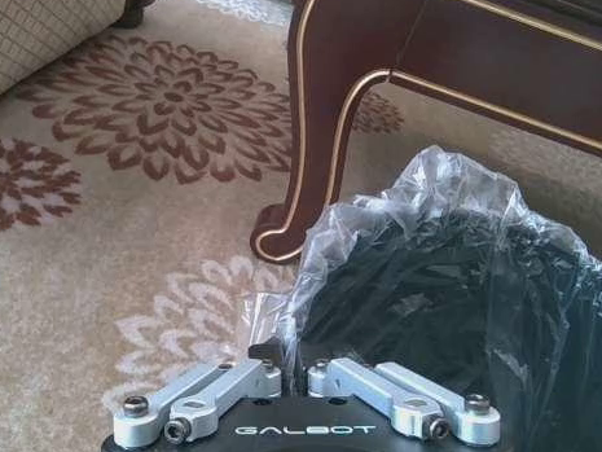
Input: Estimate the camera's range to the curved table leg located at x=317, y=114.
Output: The depth is 23.6 inches.
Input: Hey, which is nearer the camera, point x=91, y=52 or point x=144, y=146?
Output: Point x=144, y=146 is closest.
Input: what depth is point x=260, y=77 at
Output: Roughly 48.5 inches from the viewpoint.
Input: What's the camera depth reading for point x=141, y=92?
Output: Roughly 39.1 inches.
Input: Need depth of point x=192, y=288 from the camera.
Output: It's about 25.6 inches away.
